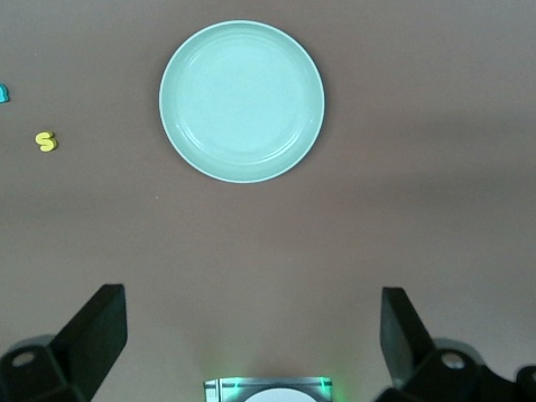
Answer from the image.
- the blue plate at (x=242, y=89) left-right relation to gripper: left
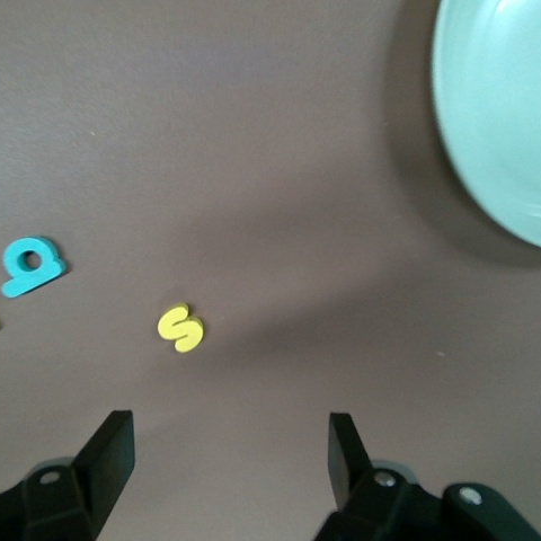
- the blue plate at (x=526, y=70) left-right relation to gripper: right
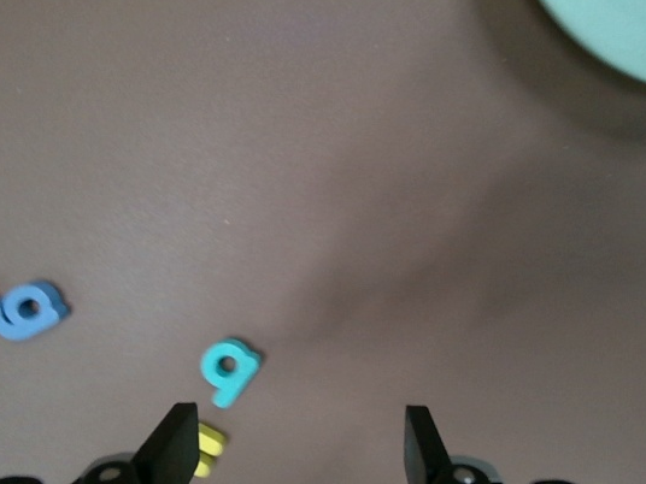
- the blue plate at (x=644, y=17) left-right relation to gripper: right
